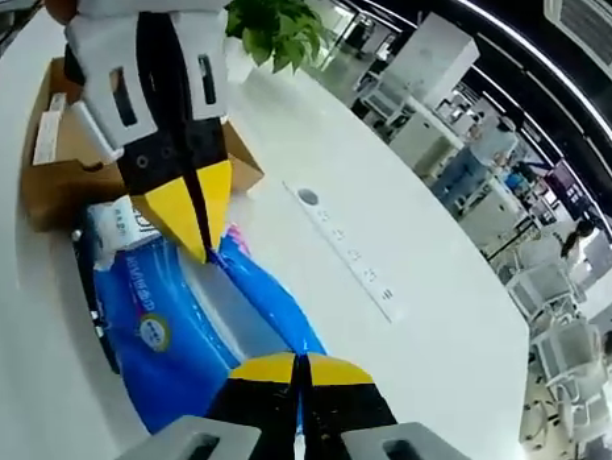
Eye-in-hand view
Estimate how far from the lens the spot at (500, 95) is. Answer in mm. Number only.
4490
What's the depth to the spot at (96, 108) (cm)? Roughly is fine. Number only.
8
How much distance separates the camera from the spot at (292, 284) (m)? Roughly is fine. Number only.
0.34
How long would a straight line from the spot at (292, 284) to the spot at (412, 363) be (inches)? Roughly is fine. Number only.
8
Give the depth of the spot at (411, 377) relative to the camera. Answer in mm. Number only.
334
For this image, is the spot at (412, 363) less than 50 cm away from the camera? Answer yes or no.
yes
